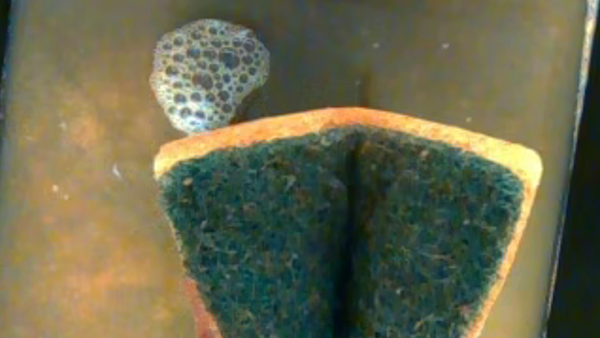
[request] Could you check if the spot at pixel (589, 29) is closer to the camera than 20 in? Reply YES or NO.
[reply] YES
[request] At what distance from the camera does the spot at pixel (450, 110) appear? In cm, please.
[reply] about 19.1 cm
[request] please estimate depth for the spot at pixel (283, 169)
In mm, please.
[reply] about 84 mm
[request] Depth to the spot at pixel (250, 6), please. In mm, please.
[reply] about 185 mm
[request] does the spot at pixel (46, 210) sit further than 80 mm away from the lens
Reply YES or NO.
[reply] YES
